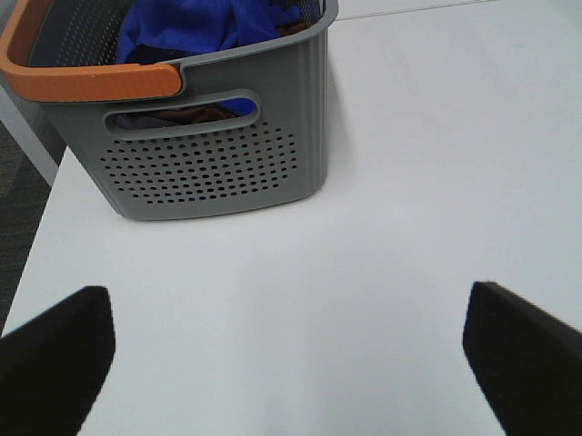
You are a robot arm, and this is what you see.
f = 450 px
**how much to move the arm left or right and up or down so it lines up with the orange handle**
Shift 10.8cm left and 3.7cm up.

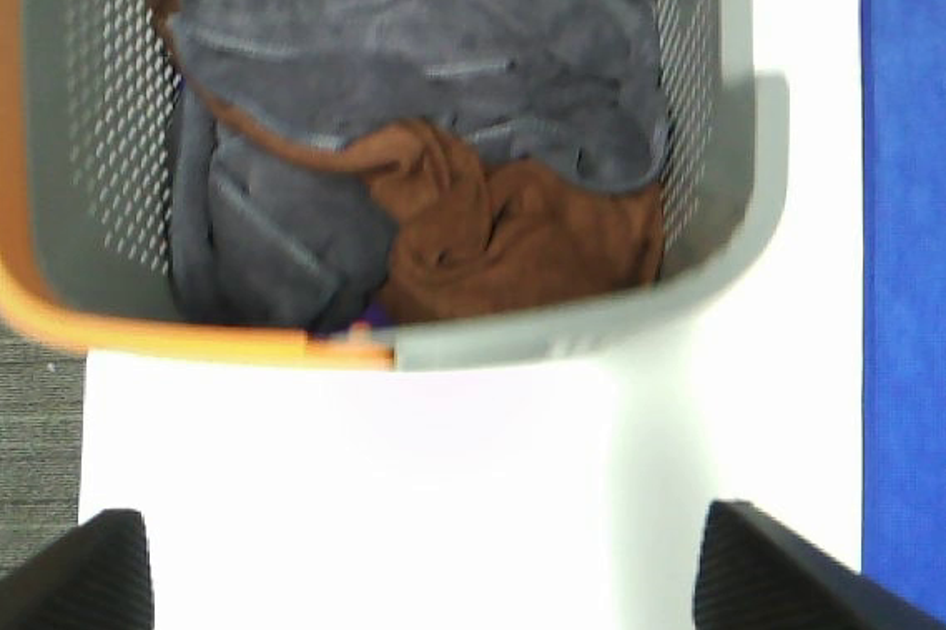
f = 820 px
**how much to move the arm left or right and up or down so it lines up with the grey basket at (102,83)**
Shift 13.5cm left and 5.2cm up.

